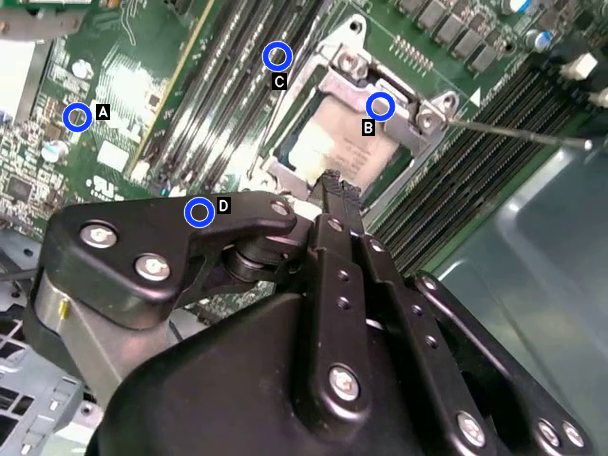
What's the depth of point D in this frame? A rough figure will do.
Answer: 9 cm.
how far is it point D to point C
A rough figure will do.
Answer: 10 cm.
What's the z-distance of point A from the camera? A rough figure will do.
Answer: 18 cm.
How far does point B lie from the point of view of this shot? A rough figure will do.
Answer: 17 cm.
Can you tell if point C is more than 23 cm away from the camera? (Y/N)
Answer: N.
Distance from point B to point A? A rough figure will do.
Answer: 14 cm.
